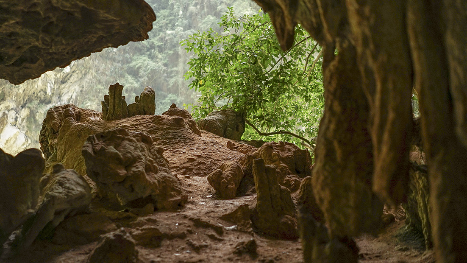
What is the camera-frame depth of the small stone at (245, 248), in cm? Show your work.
Edge pixels: (234, 247), (257, 247)
Real span parallel to the image plane ≈ 18.7 cm
Span in pixels = 257 − 234 = 23 px
Focal length ≈ 370 px
Depth = focal length × real span / span in pixels = 370 × 18.7 / 23 = 300.8 cm
